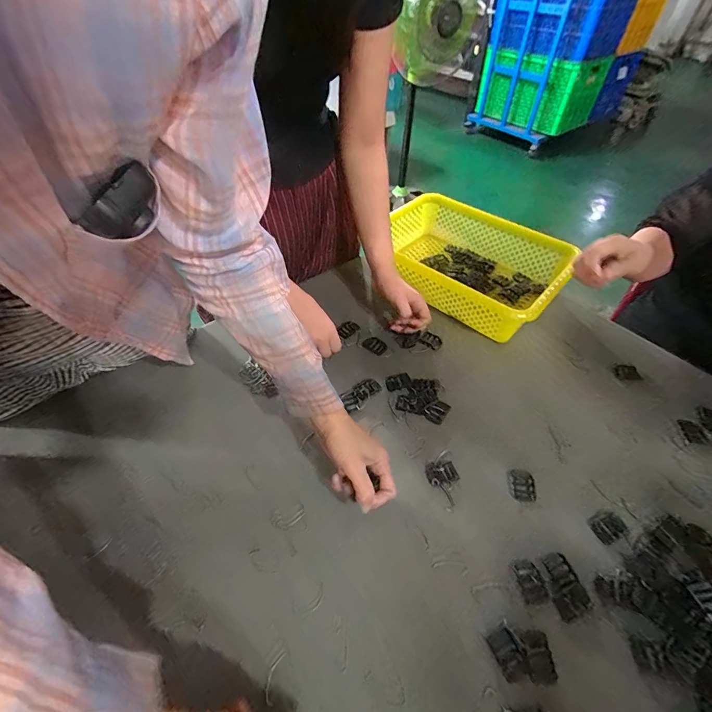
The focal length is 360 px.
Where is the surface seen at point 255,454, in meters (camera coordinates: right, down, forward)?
(-0.134, 0.131, 0.484)

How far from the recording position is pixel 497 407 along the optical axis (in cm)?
54.3

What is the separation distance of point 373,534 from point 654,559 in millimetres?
312

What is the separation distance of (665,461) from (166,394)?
71.3cm

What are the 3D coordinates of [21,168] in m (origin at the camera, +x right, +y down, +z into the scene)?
(-0.172, -0.096, 0.186)

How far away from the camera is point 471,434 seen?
509 millimetres

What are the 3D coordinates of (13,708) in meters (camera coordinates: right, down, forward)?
(-0.186, 0.191, 0.197)

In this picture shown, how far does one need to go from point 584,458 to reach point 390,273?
383 mm

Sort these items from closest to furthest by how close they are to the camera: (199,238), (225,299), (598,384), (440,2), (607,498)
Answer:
(199,238), (225,299), (607,498), (598,384), (440,2)

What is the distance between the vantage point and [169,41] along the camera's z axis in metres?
0.175

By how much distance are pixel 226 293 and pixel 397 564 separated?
1.127 ft

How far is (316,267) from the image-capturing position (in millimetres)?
721

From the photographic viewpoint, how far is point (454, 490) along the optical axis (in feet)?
1.497

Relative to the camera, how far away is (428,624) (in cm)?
36.7

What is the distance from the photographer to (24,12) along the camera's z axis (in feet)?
0.500

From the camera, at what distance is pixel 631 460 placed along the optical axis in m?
0.479

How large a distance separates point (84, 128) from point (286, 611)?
1.395ft

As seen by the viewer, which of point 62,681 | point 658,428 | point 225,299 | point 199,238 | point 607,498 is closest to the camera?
point 62,681

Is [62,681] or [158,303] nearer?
[62,681]

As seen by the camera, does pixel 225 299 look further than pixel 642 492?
No

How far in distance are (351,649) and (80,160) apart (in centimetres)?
44.7

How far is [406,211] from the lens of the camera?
0.841m

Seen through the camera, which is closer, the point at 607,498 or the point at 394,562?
the point at 394,562
